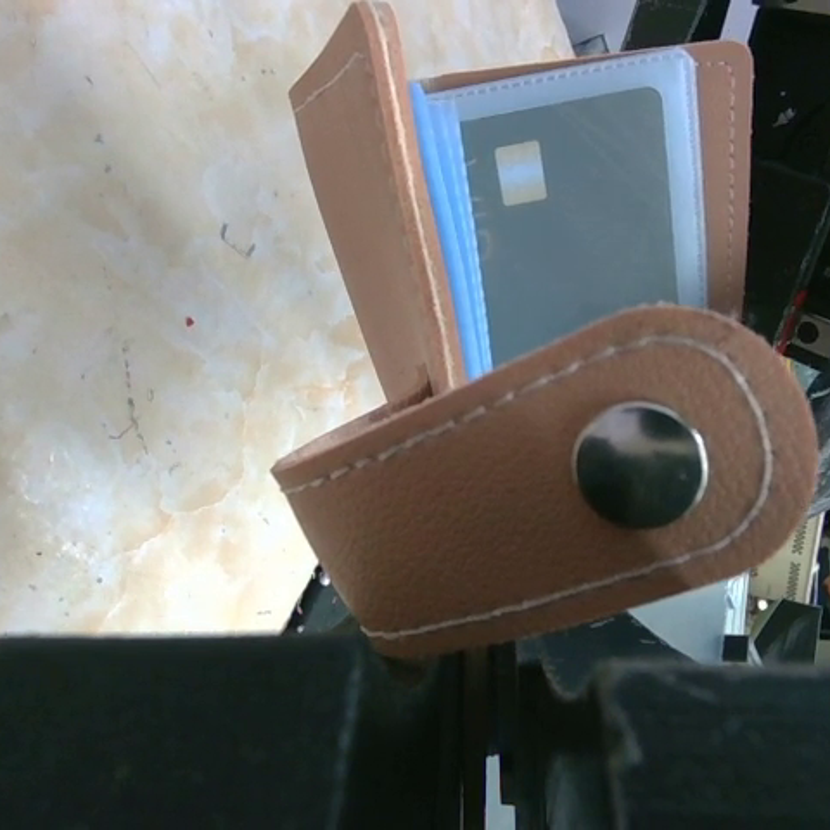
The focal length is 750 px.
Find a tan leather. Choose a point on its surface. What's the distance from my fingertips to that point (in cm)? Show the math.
Where the fingertips would meet: at (494, 512), depth ≈ 14.9 cm
Tan leather: at (469, 554), depth ≈ 6.6 cm
Ahead = object depth − fingertip depth = 6.6 − 14.9 = -8.3 cm
Right of the fingertips ≈ -0.2 cm
Down from the fingertips ≈ -0.7 cm
Distance = √(ahead² + right² + down²) = √((-8.3)² + (-0.2)² + (-0.7)²) = 8.3 cm
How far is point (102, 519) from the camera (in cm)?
21.5
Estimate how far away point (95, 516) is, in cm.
21.3
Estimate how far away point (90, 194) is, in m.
0.221
